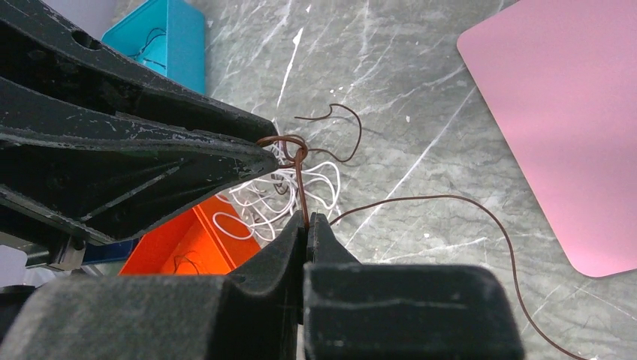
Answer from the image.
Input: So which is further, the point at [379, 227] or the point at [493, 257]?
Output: the point at [379, 227]
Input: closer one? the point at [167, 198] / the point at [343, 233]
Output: the point at [167, 198]
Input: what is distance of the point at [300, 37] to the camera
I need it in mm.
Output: 389 millimeters
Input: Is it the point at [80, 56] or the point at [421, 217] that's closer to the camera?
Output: the point at [80, 56]
